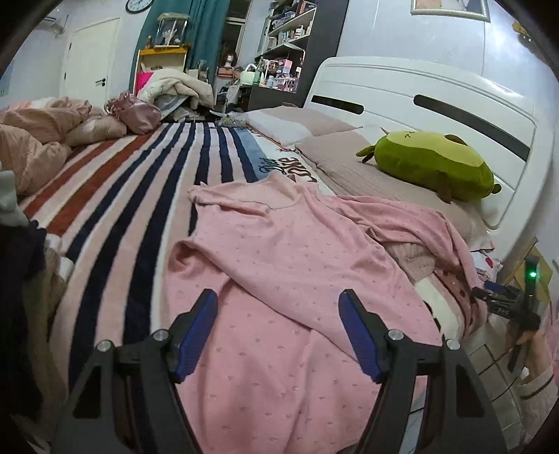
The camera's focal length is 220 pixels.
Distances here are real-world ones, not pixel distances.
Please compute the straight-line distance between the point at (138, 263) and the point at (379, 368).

Around 0.286 m

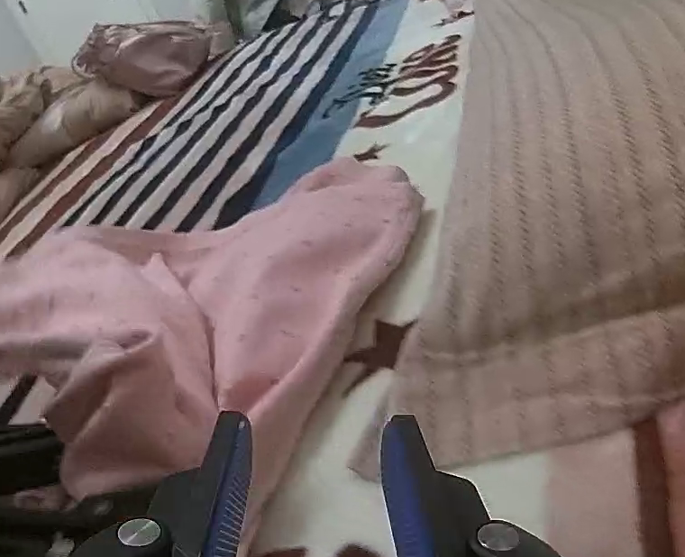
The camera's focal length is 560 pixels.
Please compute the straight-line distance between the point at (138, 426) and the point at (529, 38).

Around 0.307 m

